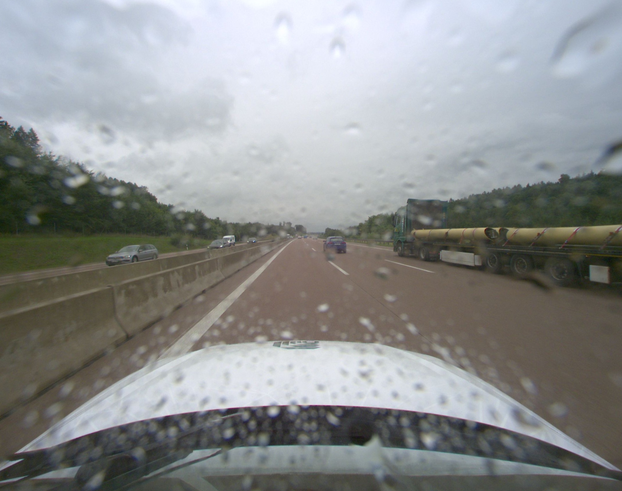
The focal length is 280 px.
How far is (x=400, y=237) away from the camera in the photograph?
20239 millimetres

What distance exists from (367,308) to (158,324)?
4.04 m

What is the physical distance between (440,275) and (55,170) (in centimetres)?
5002

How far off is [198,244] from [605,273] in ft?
247

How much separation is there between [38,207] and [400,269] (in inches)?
1815

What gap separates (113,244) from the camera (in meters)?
41.2

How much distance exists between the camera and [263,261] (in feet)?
57.3

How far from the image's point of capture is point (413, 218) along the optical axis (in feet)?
59.5

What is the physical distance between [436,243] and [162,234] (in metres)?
72.4

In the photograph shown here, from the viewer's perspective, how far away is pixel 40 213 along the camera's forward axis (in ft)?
110

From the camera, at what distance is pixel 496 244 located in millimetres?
11182

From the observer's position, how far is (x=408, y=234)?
18878 mm

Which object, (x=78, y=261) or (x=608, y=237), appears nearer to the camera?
(x=608, y=237)

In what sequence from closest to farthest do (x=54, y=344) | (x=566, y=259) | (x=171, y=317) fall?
1. (x=54, y=344)
2. (x=171, y=317)
3. (x=566, y=259)

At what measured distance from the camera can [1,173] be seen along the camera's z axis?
29.9m

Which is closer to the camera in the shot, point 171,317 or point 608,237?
point 171,317

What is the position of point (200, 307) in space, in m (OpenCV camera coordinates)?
(-2.46, 1.34, 6.12)

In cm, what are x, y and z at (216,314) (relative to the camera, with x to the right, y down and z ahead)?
(-190, 135, 558)

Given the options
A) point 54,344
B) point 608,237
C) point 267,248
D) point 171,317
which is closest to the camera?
point 54,344

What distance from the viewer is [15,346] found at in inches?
103

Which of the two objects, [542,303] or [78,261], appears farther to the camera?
[78,261]

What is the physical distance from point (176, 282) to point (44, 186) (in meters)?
44.8

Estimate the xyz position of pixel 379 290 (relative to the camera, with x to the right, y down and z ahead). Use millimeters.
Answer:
(1847, 1206, 7956)
